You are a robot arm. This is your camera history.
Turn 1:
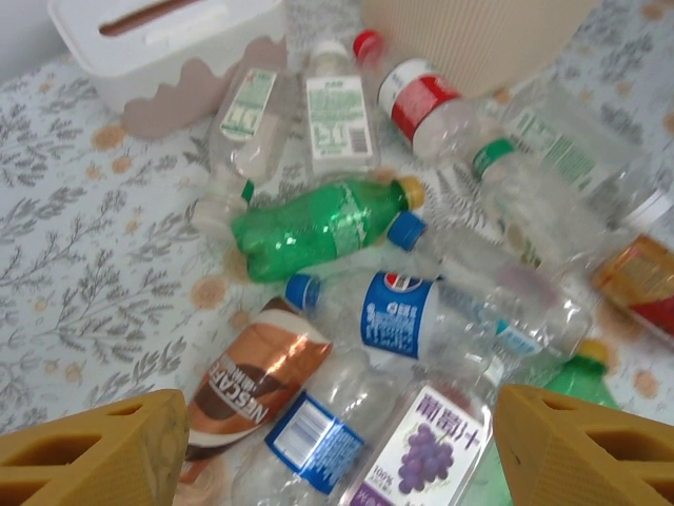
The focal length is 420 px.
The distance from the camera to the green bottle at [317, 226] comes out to 32.1 cm.
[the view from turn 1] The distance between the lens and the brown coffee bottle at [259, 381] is 27.2 cm.
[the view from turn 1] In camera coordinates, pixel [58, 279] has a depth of 35.6 cm.
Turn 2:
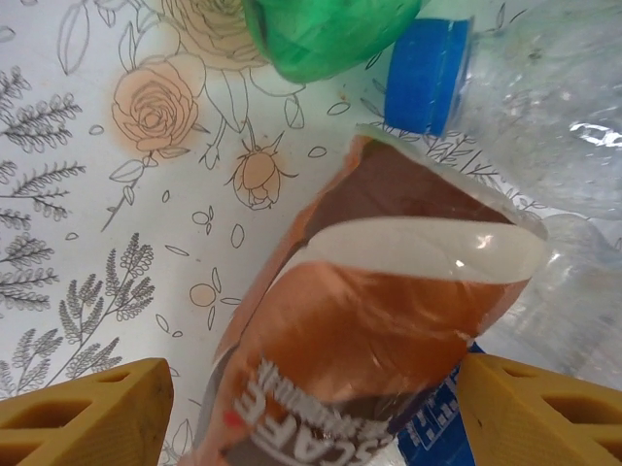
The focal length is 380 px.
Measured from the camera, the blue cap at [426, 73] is 9.6 cm away.
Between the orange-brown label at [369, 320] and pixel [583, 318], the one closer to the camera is the orange-brown label at [369, 320].
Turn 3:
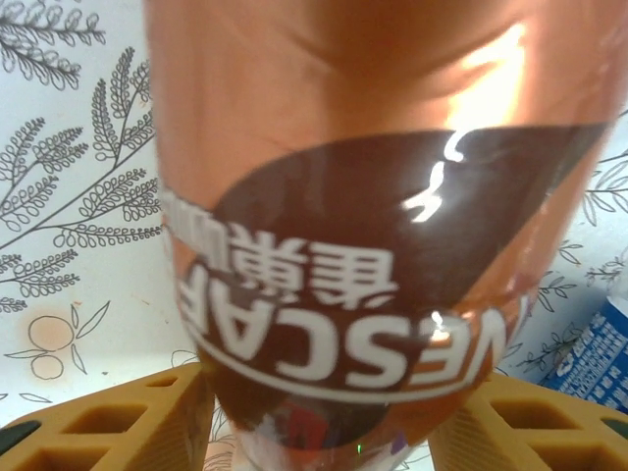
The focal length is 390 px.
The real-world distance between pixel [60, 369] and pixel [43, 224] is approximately 4.2 cm.
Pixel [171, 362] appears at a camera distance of 10.7 cm.
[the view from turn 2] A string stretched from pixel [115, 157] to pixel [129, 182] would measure 0.9 cm.
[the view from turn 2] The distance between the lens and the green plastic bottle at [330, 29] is 8.3 cm.
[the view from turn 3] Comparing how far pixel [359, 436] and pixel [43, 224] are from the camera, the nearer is pixel [359, 436].
